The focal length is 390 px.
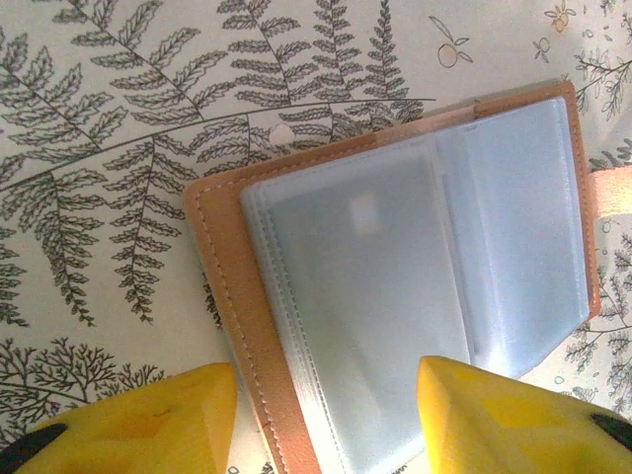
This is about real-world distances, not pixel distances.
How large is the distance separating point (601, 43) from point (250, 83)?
0.163m

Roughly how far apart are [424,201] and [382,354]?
4.6 cm

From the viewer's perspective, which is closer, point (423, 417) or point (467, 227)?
point (423, 417)

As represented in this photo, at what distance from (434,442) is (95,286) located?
0.277 ft

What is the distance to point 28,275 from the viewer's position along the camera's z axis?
0.084 m

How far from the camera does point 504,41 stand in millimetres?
142

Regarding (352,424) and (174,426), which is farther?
(352,424)

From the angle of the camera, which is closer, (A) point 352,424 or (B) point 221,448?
(B) point 221,448

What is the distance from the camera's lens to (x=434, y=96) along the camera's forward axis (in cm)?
12.9

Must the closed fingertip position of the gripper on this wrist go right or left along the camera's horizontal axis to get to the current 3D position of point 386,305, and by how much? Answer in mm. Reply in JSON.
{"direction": "right", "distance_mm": 18}

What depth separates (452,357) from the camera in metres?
0.124

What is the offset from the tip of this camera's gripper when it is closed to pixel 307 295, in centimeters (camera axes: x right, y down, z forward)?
(-0.5, -1.9, 0.7)

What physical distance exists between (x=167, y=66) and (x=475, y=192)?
0.098 meters

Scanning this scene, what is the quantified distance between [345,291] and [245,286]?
27 mm

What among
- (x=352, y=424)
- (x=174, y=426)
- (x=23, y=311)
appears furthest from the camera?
(x=352, y=424)

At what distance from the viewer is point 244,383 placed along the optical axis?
0.345ft

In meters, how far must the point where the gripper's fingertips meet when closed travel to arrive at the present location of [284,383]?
0.018

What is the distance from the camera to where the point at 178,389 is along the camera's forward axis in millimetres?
77

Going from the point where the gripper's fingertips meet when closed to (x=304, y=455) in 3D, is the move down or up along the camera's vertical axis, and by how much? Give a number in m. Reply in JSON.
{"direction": "down", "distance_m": 0.029}

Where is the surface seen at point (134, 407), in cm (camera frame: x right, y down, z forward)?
(-3.5, 3.2, 7.2)

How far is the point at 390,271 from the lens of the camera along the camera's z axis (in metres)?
0.110

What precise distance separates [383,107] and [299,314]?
69mm

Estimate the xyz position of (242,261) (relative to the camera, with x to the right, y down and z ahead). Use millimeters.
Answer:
(-19, 6, 97)

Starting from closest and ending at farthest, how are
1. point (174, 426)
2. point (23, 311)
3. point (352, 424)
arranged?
point (174, 426)
point (23, 311)
point (352, 424)

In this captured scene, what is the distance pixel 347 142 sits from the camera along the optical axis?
111 mm

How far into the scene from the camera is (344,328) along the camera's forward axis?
0.105m

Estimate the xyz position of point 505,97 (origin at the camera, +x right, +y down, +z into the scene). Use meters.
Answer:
(0.069, -0.053, 0.143)
